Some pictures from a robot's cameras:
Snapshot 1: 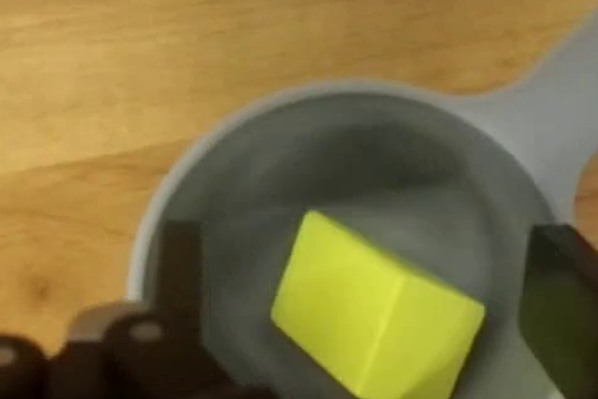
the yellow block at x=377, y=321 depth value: 18 centimetres
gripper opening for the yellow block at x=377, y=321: 3 centimetres
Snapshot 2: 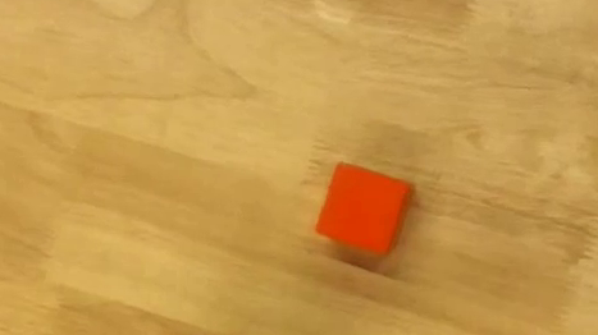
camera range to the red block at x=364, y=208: 40 centimetres
